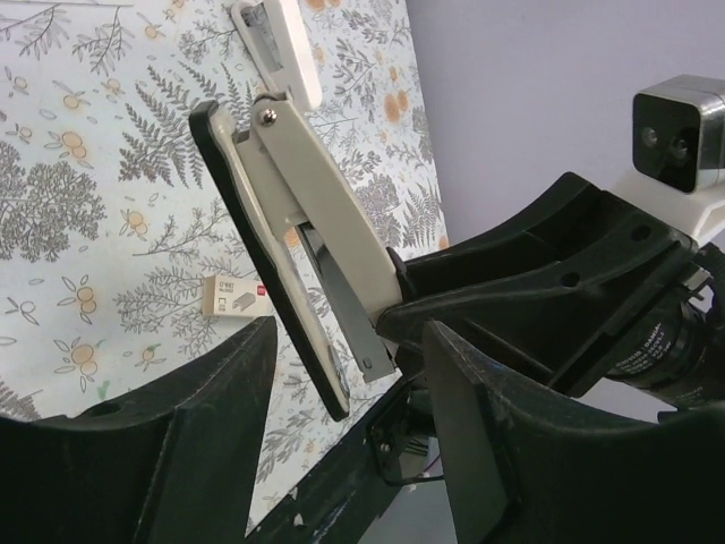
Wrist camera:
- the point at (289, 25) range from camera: 37 centimeters
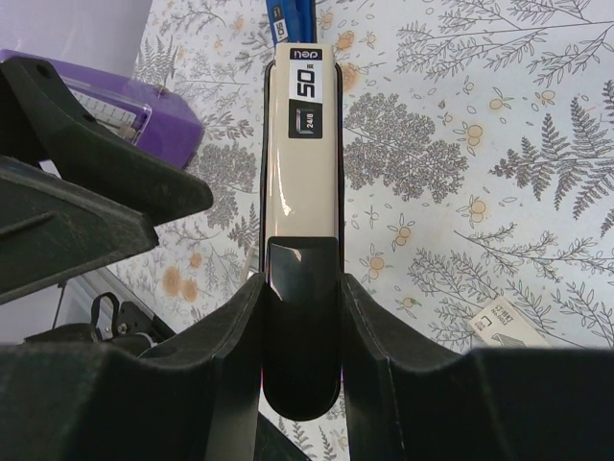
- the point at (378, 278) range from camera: 33 centimeters
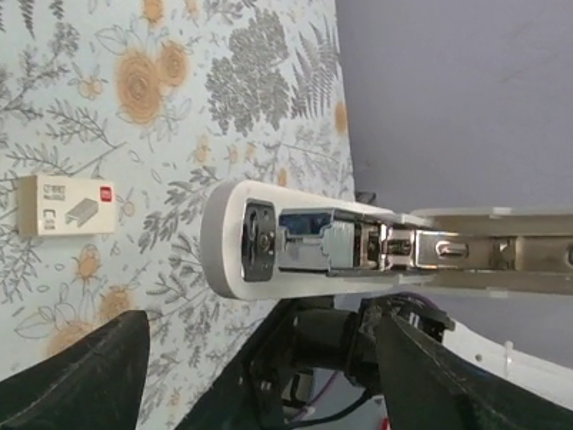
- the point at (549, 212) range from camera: 17 centimeters
